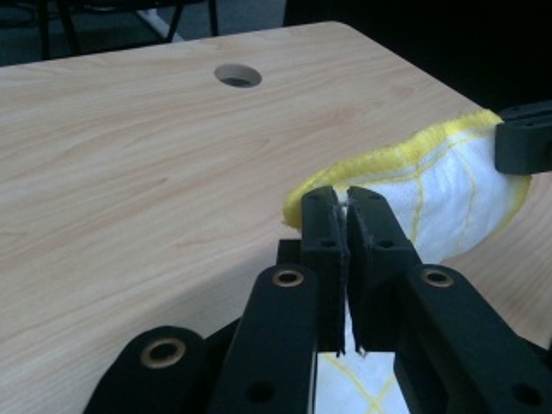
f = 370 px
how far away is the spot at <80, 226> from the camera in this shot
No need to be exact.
about 241 millimeters
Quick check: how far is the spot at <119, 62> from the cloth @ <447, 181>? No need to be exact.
about 351 millimeters
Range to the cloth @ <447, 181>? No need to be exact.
about 136 millimeters
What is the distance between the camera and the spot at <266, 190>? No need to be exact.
about 287 millimeters
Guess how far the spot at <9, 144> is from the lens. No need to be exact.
about 280 millimeters
